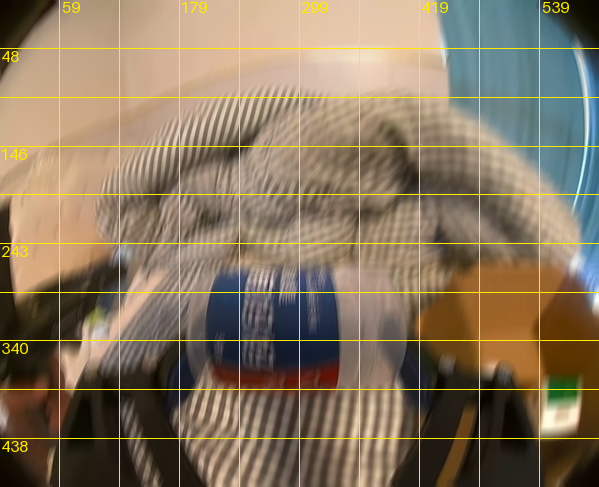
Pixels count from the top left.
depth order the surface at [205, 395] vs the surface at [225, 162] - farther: surface at [225, 162]
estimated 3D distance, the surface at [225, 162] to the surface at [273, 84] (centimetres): 84
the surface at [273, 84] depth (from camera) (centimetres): 100
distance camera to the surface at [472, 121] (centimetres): 23
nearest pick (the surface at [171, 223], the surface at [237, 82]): surface at [171, 223]
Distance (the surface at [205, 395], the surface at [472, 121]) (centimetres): 57
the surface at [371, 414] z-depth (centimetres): 24
